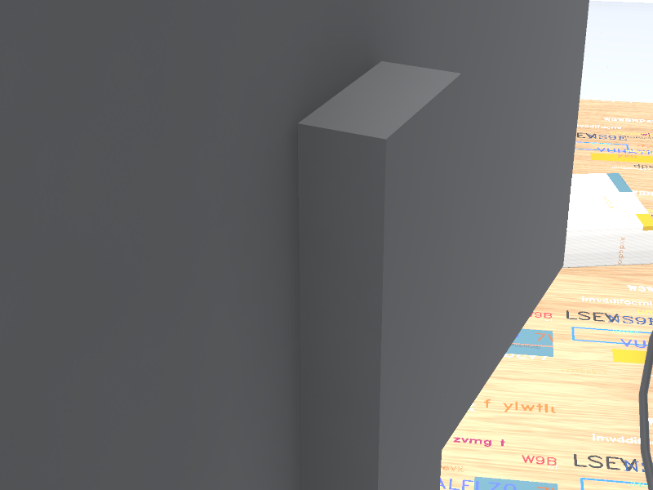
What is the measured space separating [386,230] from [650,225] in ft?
1.793

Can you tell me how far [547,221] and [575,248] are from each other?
9.37 inches

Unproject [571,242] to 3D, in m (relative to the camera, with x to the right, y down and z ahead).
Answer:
(0.164, -0.001, 0.839)

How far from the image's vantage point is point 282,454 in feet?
1.199

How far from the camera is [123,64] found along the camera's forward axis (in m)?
0.251

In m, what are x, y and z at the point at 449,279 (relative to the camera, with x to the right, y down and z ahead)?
(0.038, 0.011, 0.391)

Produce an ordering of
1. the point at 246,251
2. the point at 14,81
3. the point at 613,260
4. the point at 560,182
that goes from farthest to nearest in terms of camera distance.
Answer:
the point at 613,260 → the point at 560,182 → the point at 246,251 → the point at 14,81

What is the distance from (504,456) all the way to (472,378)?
0.135 m

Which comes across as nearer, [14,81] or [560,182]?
[14,81]

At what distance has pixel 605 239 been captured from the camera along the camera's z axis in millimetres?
840

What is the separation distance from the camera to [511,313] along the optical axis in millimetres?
582

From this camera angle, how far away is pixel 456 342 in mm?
509

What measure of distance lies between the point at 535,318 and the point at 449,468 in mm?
168

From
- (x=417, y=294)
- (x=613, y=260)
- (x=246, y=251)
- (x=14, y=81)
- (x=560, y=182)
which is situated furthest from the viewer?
(x=613, y=260)

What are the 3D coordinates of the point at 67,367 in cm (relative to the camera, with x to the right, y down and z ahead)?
(-5.2, 2.5, 25.4)

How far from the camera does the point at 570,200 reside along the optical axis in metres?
0.873

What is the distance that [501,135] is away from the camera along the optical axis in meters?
0.508

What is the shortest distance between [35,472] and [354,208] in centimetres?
11.6

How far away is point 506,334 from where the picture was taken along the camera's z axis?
58.2 cm

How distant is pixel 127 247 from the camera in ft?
0.873

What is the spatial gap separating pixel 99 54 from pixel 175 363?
84 mm

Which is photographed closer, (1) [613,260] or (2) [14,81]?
(2) [14,81]
